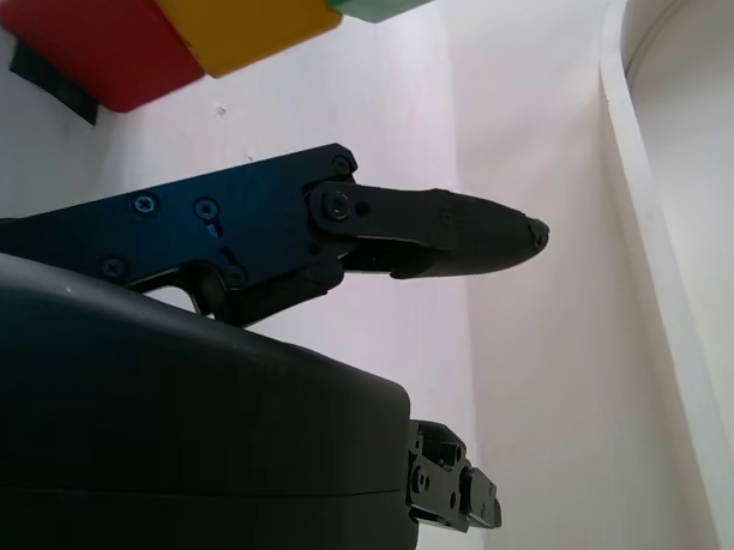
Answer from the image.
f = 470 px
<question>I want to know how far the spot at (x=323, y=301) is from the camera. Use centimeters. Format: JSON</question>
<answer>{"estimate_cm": 28.7}</answer>
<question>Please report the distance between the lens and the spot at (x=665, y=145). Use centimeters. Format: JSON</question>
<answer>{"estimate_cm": 72.9}</answer>
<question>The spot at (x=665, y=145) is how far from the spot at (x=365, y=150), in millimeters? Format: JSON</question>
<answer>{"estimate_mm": 599}</answer>
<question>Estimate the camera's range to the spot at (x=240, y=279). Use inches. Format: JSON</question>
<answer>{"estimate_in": 3.3}</answer>
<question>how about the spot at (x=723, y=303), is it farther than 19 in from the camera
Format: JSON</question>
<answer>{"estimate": true}</answer>
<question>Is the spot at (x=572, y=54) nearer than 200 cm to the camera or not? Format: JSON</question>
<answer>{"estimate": true}</answer>
